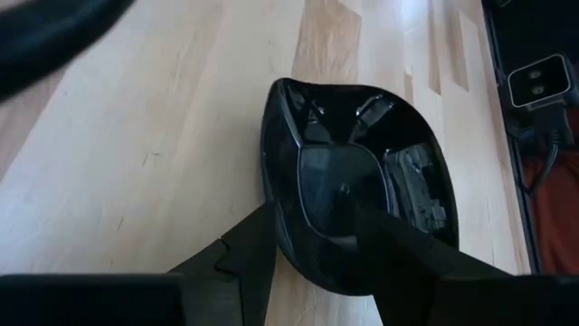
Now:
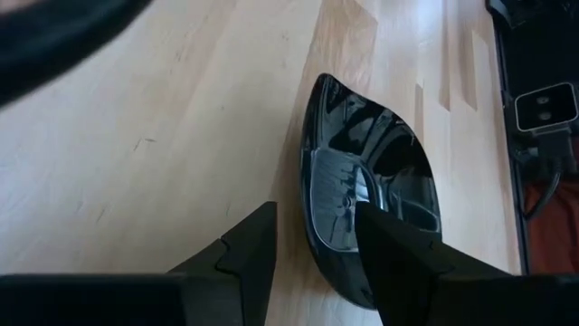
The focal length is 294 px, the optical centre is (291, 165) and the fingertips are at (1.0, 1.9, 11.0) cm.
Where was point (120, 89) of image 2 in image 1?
[125, 109]
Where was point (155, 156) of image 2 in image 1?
[162, 168]
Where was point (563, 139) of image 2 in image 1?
[558, 111]
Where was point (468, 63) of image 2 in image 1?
[457, 45]
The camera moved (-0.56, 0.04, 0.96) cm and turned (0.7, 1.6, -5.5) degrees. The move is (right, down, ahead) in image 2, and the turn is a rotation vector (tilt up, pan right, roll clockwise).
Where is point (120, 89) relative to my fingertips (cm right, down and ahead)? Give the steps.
In image 1: (125, 109)
Lens distortion: small
Without the rotation = (125, 109) rotated by (-0.7, -1.6, 5.5) degrees = (121, 96)
Disparity in y = 96 − 89 = 7 px, too small to triangulate
Depth ≈ 9.5 cm
Right of the camera = (x − centre x) × depth ÷ focal length = (120 − 291) × 9.5 ÷ 294 = -5.5 cm
Down from the camera = (y − centre y) × depth ÷ focal length = (89 − 165) × 9.5 ÷ 294 = -2.5 cm
Offset = (right, down, depth) − fingertips = (-5.5, -2.5, 9.5) − (1.0, 1.9, 11.0) = (-6.5, -4.4, -1.5) cm
Between the fingers? no
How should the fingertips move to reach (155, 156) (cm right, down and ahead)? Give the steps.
In image 1: (162, 168)
Lens distortion: small
Without the rotation = (162, 168) rotated by (-0.7, -1.6, 5.5) degrees = (152, 159)
Disparity in x = 152 − 155 = -3 px, too small to triangulate
Depth ≈ 9.5 cm
Right of the camera = (x − centre x) × depth ÷ focal length = (155 − 291) × 9.5 ÷ 294 = -4.4 cm
Down from the camera = (y − centre y) × depth ÷ focal length = (156 − 165) × 9.5 ÷ 294 = -0.3 cm
Offset = (right, down, depth) − fingertips = (-4.4, -0.3, 9.5) − (1.0, 1.9, 11.0) = (-5.4, -2.2, -1.5) cm
Between the fingers? no
